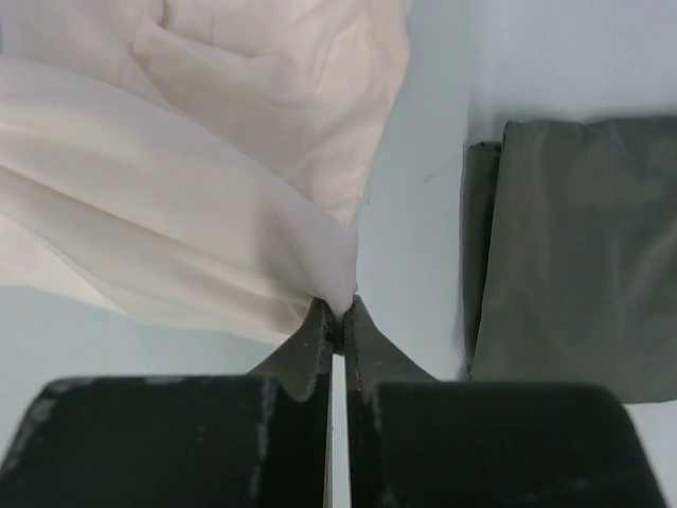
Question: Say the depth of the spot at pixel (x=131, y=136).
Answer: approx. 0.141 m

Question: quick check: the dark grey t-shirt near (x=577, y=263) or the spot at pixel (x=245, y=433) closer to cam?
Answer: the spot at pixel (x=245, y=433)

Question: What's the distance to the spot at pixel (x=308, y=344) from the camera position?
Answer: approx. 0.098 m

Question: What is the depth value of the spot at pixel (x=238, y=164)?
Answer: approx. 0.146 m

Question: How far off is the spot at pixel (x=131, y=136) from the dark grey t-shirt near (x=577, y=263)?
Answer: approx. 0.245 m

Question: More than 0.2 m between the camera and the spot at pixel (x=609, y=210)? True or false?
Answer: true

